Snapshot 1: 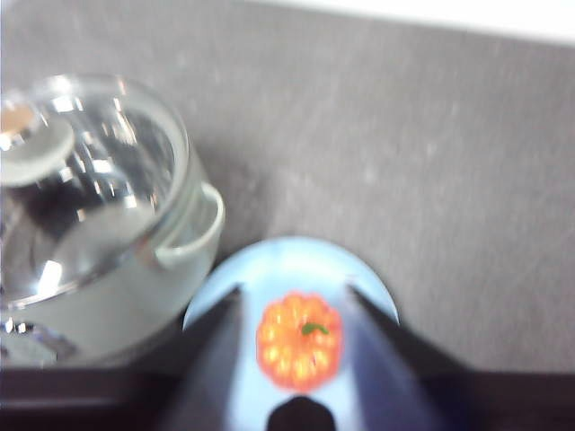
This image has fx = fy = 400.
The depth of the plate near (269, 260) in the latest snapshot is seventeen inches.
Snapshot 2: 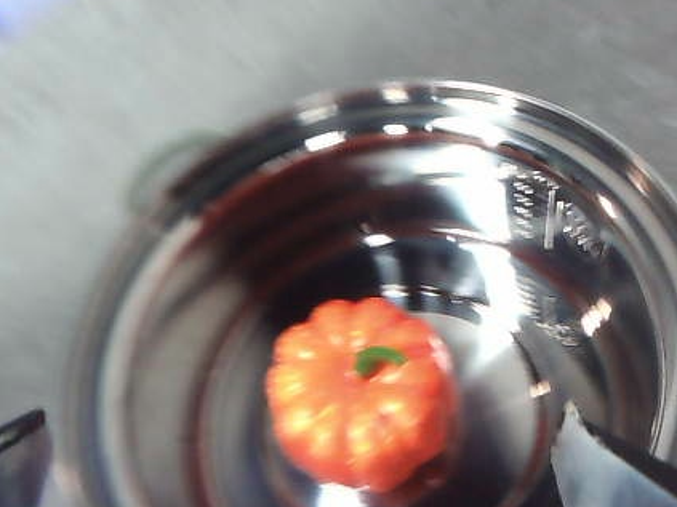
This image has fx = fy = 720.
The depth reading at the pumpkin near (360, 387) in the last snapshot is eleven inches.
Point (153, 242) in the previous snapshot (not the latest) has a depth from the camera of twelve inches.
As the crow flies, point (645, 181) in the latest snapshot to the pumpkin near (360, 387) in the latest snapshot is five inches.
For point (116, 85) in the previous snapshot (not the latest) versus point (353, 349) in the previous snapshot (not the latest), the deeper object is point (116, 85) in the previous snapshot (not the latest).
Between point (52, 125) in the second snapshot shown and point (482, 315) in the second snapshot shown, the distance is fifteen inches.
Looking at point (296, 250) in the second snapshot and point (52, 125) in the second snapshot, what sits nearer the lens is point (296, 250) in the second snapshot.
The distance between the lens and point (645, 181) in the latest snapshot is ten inches.
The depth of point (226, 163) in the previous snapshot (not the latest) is twenty-one inches.
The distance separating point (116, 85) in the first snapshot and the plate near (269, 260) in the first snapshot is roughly nine inches.
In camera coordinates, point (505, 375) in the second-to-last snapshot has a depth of two inches.
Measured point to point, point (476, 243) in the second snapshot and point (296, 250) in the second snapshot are three inches apart.
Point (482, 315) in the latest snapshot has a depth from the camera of fourteen inches.
